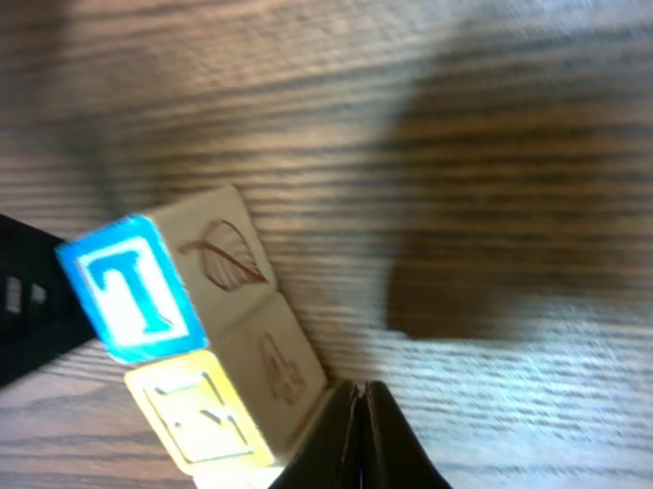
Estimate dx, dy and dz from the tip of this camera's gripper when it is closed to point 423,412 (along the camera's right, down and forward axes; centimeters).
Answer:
(1.9, 1.0, 2.0)

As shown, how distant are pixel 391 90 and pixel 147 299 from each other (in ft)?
0.222

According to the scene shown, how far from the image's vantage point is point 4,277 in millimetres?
98

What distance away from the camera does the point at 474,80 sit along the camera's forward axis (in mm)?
85

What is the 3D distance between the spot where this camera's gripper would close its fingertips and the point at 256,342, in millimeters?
28

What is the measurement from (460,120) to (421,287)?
0.129ft

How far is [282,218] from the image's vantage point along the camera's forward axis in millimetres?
113

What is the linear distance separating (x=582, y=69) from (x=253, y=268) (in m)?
0.083

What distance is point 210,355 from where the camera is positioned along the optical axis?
0.306 feet

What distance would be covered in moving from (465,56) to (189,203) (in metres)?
0.066

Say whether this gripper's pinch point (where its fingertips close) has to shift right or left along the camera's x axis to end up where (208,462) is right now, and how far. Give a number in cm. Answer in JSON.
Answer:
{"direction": "left", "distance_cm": 3.4}

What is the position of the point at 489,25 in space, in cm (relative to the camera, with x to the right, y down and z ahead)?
(3.1, -4.2, 8.1)

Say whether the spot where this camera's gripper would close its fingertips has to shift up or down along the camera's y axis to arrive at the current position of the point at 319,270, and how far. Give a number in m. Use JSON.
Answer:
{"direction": "up", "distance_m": 0.028}

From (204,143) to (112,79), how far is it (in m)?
0.031

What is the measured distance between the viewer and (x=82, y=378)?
0.168 meters

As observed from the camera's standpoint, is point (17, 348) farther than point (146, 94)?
No

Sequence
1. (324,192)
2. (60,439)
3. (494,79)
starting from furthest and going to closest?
(60,439), (324,192), (494,79)

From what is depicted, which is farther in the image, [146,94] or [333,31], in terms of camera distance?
[146,94]

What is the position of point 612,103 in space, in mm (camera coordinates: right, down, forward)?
(53, -26, 77)

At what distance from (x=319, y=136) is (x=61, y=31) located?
7.8 cm

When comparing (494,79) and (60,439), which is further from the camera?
(60,439)

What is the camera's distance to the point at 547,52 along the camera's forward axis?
7.9 cm

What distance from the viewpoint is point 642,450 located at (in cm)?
9.5

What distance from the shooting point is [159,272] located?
92 mm

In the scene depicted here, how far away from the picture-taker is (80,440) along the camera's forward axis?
181 mm

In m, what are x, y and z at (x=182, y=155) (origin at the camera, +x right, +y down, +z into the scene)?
(-0.037, -0.023, 0.119)

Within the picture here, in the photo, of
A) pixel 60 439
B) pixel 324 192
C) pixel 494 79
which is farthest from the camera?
pixel 60 439
